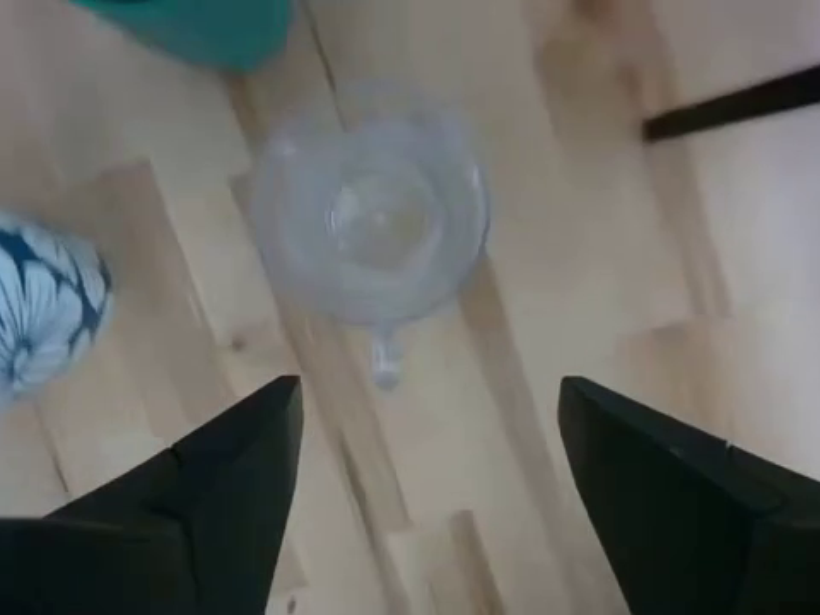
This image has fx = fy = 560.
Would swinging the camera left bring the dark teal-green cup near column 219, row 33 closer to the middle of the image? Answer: yes
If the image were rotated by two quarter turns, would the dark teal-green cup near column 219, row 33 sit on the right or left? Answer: right
